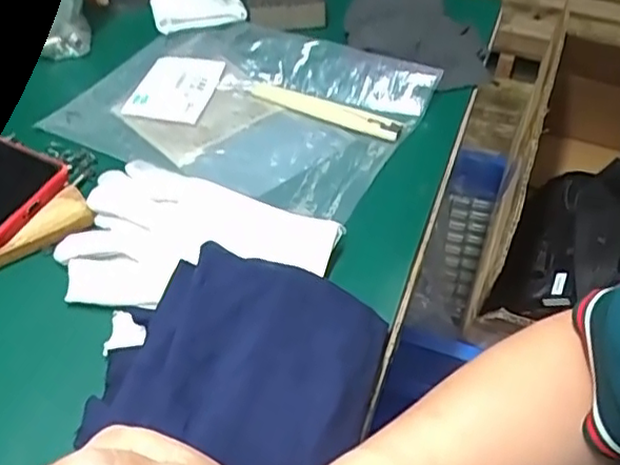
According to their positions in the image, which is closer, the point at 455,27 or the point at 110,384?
the point at 110,384

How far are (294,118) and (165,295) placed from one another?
20.1cm

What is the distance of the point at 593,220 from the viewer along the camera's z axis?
26.63 inches

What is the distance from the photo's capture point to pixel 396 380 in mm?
667

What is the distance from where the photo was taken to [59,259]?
15.48 inches

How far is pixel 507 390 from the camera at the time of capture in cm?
30.7

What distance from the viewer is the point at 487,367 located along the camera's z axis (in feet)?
1.03

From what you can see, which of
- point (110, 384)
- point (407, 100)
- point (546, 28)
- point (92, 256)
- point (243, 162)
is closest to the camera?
point (110, 384)

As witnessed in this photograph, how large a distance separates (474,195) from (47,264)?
547 mm

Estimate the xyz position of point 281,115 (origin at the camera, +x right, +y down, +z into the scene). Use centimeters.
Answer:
(-2.3, -9.3, 50.2)

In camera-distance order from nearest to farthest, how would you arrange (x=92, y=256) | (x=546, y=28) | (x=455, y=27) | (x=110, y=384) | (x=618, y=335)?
(x=618, y=335) < (x=110, y=384) < (x=92, y=256) < (x=455, y=27) < (x=546, y=28)

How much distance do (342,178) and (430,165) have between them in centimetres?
6.8

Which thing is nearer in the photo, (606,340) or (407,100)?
(606,340)

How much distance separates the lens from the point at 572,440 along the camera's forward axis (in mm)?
296

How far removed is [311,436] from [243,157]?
228 mm

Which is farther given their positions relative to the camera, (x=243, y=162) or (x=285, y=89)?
(x=285, y=89)

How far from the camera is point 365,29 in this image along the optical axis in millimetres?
552

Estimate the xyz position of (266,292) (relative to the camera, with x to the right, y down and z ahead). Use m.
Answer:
(-0.023, 0.032, 0.339)

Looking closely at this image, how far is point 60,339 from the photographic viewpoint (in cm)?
36.2

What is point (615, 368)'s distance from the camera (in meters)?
0.28

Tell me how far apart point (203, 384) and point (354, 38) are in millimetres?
363

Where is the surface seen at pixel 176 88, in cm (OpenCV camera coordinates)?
(-10.8, -11.6, 51.0)

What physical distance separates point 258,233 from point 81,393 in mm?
132
